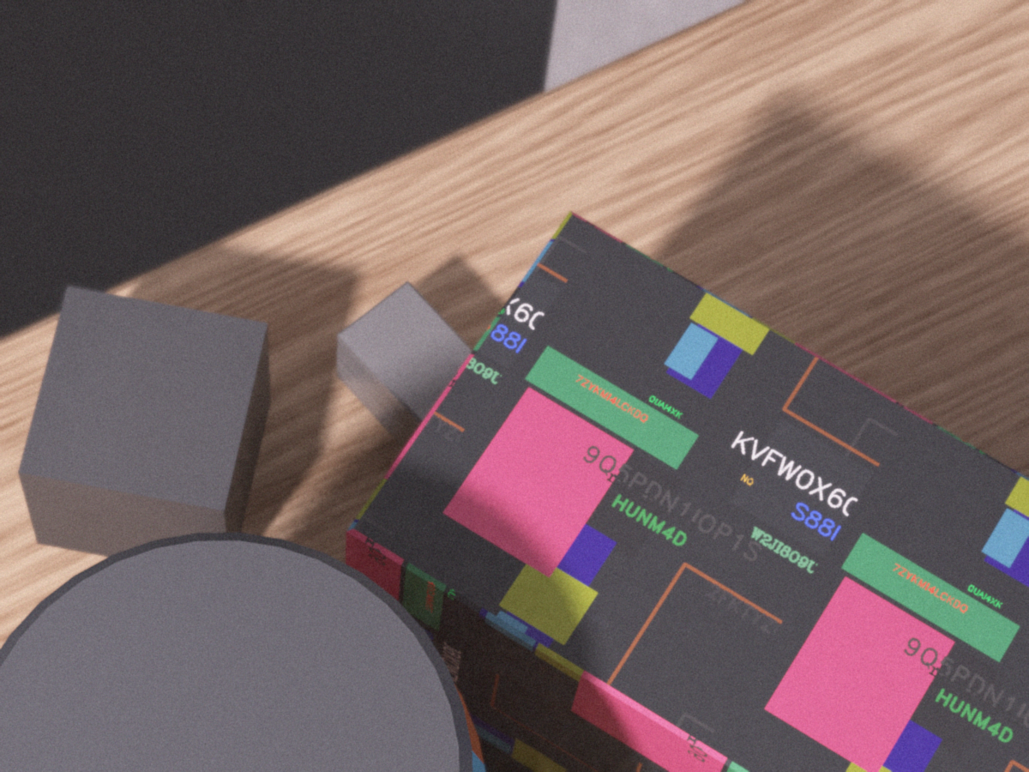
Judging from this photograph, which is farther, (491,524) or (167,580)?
(491,524)

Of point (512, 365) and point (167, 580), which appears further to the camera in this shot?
point (512, 365)

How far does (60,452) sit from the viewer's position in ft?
1.625

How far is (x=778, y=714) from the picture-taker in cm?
43.7

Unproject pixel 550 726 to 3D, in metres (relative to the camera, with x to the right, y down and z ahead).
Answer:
(0.006, 0.056, 0.469)

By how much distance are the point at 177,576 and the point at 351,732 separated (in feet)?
0.110

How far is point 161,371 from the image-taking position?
502 mm

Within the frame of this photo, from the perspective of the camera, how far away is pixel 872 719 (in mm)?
438

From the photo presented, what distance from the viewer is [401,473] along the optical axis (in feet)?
1.473

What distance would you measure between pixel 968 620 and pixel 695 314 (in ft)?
0.218

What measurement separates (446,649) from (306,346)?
0.099m

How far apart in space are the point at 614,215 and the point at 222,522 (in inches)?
4.37

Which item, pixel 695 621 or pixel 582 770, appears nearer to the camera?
pixel 695 621

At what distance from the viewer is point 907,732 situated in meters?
0.437

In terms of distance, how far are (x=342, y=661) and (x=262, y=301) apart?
16.1 centimetres

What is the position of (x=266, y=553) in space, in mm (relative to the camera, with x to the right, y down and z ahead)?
(-36, 24, 405)

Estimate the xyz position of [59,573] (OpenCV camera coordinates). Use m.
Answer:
(-0.084, 0.035, 0.525)

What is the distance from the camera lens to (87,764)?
1.285 feet

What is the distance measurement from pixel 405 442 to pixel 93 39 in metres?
0.476

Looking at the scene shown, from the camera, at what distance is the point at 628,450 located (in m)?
0.453

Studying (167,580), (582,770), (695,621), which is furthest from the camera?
(582,770)

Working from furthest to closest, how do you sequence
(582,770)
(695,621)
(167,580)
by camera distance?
(582,770)
(695,621)
(167,580)

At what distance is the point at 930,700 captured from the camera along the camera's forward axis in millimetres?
440
